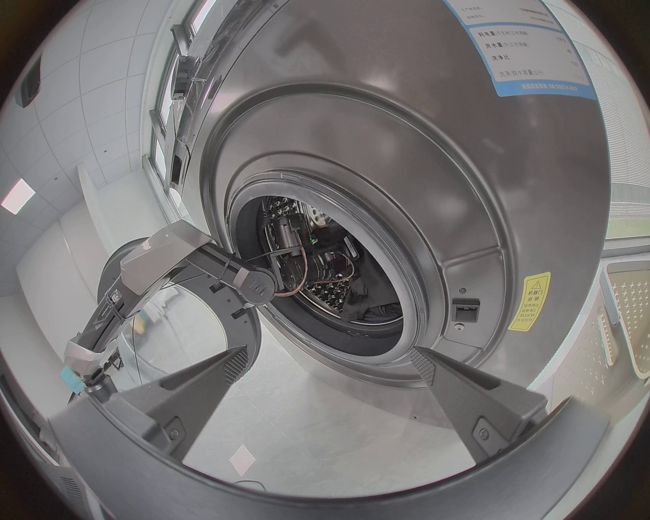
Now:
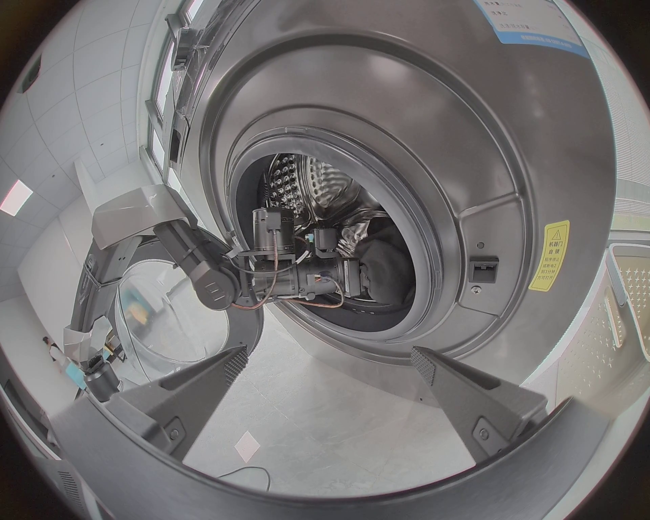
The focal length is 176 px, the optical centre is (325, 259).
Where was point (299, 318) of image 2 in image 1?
[296, 338]
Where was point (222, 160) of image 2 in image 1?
[222, 191]
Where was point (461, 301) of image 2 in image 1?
[445, 335]
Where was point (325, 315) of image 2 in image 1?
[320, 337]
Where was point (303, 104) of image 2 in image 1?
[297, 151]
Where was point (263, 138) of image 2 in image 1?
[260, 179]
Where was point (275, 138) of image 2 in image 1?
[271, 182]
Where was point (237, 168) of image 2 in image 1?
[236, 202]
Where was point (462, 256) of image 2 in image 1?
[446, 298]
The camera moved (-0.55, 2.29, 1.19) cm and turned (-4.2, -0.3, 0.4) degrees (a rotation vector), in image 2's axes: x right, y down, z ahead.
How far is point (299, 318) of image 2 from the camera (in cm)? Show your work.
Same point in image 1: (296, 338)
Lens distortion: small
With the camera's turn undone = (296, 338) rotated by (4.2, 0.3, -0.4) degrees = (298, 323)
Shift in y = 323 - 318 = 5 px, too small to triangulate
Depth: about 39.8 cm
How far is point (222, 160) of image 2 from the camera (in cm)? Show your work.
Same point in image 1: (222, 191)
Lens distortion: too large to triangulate
Depth: about 19.7 cm
